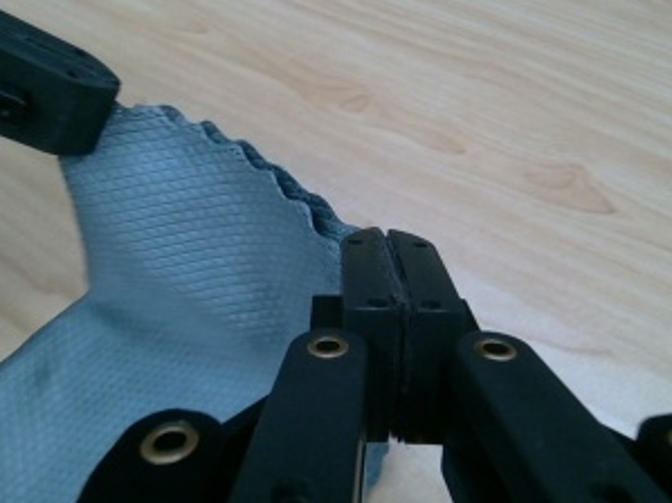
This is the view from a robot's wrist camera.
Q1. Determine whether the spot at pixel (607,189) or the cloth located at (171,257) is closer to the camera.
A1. The cloth located at (171,257)

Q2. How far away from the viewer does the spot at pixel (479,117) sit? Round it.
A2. Approx. 23 centimeters

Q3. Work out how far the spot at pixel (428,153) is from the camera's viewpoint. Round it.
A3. Approx. 22 centimeters

